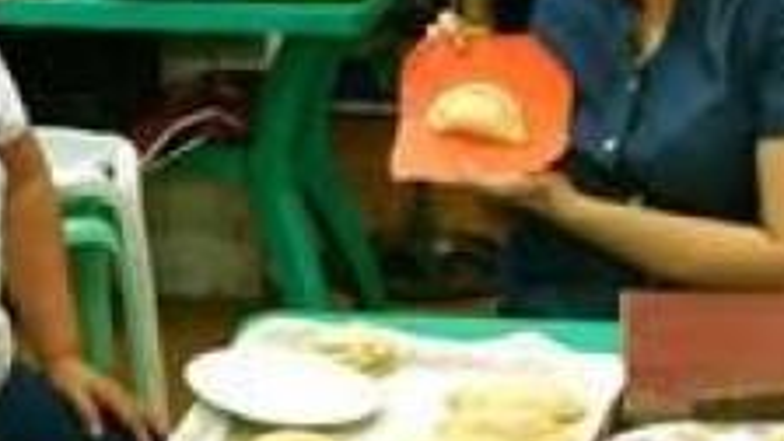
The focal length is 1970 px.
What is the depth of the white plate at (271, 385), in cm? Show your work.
Edge pixels: (184, 376), (383, 398)
Real size ≈ 16.9 cm
Size in the image = √((383 - 184)² + (398 - 376)²) = 200 px
Distance = focal length · real size / size in the image = 1970 · 16.9 / 200 = 166.5 cm
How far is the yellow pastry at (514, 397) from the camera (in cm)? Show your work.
Edge pixels: (446, 396), (585, 408)
Real size ≈ 11.6 cm
Size in the image = √((585 - 446)² + (408 - 396)²) = 140 px
Distance = focal length · real size / size in the image = 1970 · 11.6 / 140 = 163.2 cm
